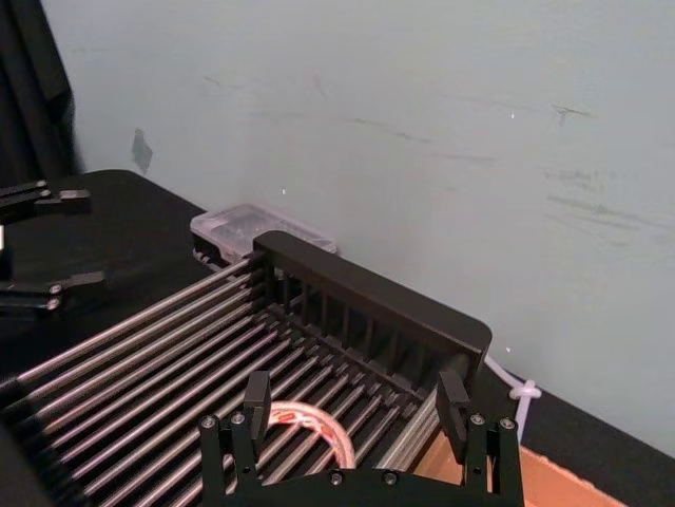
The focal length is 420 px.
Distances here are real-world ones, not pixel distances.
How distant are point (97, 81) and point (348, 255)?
0.567 meters

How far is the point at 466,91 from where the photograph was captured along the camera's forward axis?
31.3 centimetres

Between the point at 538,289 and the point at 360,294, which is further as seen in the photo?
the point at 538,289

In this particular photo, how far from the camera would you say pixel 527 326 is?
35.2 centimetres

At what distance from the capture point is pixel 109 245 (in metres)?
0.516

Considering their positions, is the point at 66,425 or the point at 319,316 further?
the point at 319,316

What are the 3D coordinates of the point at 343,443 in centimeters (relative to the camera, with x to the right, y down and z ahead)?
(0.2, 11.9, 26.9)

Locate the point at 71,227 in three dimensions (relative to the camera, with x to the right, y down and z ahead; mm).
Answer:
(-360, -43, 552)

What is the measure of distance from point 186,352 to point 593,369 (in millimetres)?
332

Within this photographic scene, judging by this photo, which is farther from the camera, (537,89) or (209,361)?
(209,361)

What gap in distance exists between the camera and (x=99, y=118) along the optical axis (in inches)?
29.41

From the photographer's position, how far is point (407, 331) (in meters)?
0.293

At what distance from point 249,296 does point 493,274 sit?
21.6 centimetres

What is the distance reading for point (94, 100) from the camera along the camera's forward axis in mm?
732

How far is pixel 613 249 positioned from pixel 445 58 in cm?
18.5

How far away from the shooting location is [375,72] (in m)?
0.357

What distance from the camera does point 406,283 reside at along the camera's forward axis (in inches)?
16.60
